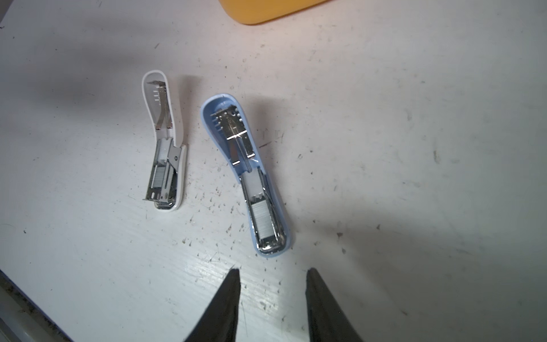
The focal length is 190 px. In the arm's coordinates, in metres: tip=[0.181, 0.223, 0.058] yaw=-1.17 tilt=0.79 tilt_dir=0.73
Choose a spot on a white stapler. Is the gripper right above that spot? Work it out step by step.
White stapler: pixel (153, 88)
Where the gripper would land: (290, 261)
Offset right in the picture ≈ -0.108 m
Offset up in the picture ≈ 0.129 m
Picture right, in the arm's axes = (cos(yaw), sin(yaw)) = (cos(-1.17), sin(-1.17)) = (0.390, -0.921)
Picture up, in the arm's axes = (-sin(yaw), cos(yaw)) = (0.921, 0.390)
Move = offset right · picture right + offset up · picture up = -0.108 · (0.390, -0.921) + 0.129 · (0.921, 0.390) = (0.077, 0.150) m
New position = tip + move = (0.181, 0.223) + (0.077, 0.150) = (0.258, 0.373) m
Distance to move = √(0.077² + 0.150²) = 0.169 m
Lined up (within 0.02 m)? 0.169 ≥ 0.02, so no
